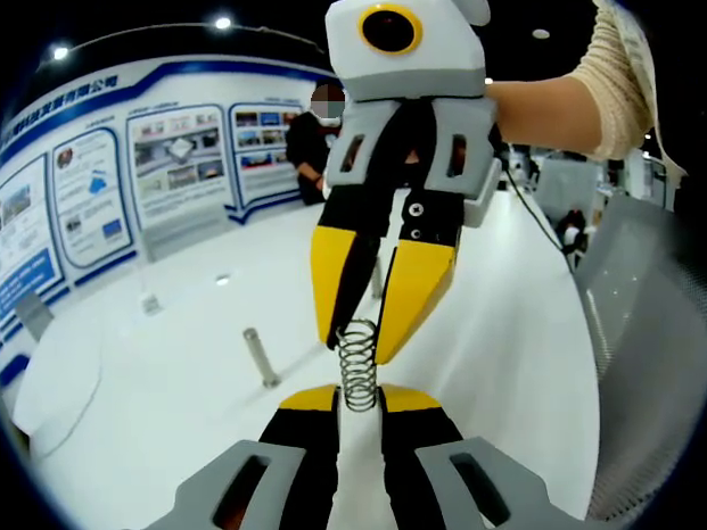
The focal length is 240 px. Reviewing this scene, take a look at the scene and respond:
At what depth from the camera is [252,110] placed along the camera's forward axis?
191.3 centimetres

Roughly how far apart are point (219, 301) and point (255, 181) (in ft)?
7.011

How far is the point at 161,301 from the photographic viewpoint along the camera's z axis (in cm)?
37.1

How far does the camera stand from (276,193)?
2352 millimetres

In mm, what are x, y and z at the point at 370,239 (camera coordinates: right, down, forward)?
(7, -11, 102)

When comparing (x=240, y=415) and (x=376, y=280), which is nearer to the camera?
(x=240, y=415)

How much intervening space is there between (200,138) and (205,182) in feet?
1.392

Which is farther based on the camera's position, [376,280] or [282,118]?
[282,118]

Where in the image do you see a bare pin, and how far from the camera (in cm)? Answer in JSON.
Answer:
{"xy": [259, 357], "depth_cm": 17.1}

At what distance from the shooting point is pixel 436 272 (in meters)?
0.075

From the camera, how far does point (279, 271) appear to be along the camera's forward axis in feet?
1.454

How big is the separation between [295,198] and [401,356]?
2566 millimetres

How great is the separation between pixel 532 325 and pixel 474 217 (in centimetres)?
20.6

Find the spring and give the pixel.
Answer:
(356,357)

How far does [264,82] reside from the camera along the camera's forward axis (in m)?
1.902

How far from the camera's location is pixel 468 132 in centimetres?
8.6

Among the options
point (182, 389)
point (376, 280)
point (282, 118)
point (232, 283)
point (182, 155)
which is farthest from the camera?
point (282, 118)

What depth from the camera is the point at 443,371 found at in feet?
0.586

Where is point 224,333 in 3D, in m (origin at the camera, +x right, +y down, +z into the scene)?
(-0.161, 0.085, 0.263)
